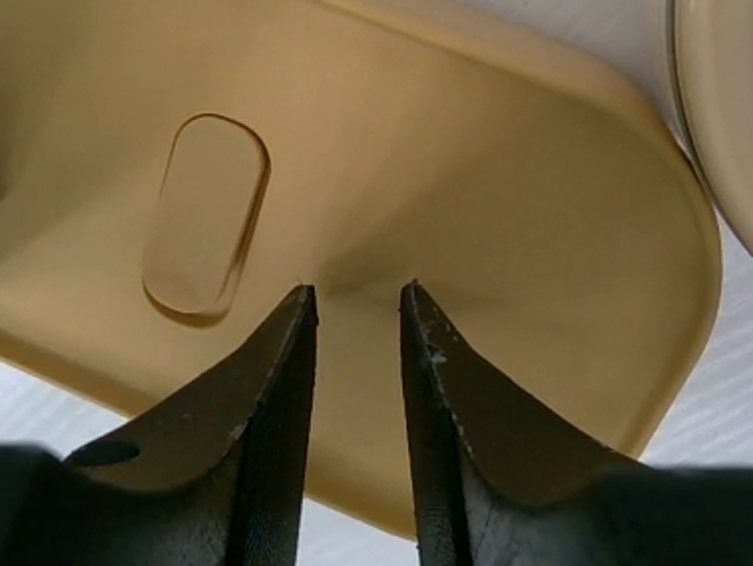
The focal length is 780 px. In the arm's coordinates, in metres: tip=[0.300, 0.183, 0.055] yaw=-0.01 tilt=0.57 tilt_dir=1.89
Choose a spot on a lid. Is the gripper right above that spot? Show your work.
Lid: pixel (204, 116)
Where the gripper would land: (357, 293)
Error right in the picture ≈ -0.028 m
Error up in the picture ≈ 0.034 m
Picture right, in the arm's axes = (cos(yaw), sin(yaw)) = (cos(-0.01), sin(-0.01)) = (1.000, -0.010)
Picture up, in the arm's axes = (-sin(yaw), cos(yaw)) = (0.010, 1.000)
Move = error right × picture right + error up × picture up = -0.028 × (1.000, -0.010) + 0.034 × (0.010, 1.000) = (-0.028, 0.034) m
Target = tip + move = (0.300, 0.183) + (-0.028, 0.034) = (0.272, 0.217) m
Distance to move = √((-0.028)² + 0.034²) = 0.044 m
Lined up (within 0.02 m)? 0.044 ≥ 0.02, so no
